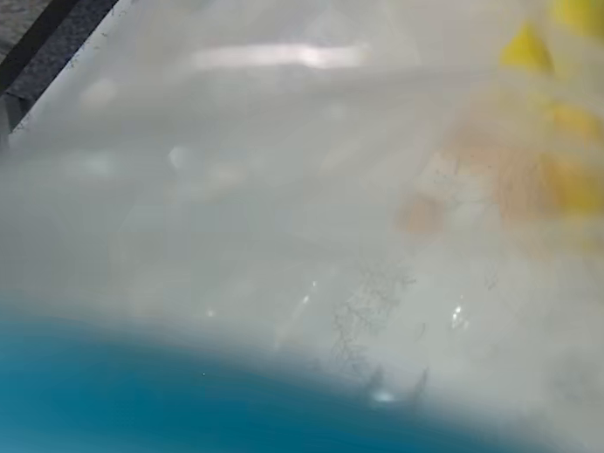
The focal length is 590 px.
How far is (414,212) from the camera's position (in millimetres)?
217

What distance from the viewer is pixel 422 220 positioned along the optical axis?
21.3cm

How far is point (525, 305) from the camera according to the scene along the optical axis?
0.175 meters

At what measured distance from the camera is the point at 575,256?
166 mm

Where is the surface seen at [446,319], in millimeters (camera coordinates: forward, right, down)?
(195, 48, 29)

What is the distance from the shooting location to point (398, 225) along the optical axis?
221mm

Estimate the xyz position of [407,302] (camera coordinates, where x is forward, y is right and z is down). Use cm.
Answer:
(20.8, 3.7, 2.5)

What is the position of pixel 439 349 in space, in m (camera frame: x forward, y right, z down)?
(0.194, 0.045, 0.038)

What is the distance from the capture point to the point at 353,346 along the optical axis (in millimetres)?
221

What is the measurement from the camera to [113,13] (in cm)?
45.5

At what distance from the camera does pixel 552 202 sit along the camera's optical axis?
0.176 metres

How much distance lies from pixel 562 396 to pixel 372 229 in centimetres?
9.6

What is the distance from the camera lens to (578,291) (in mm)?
163
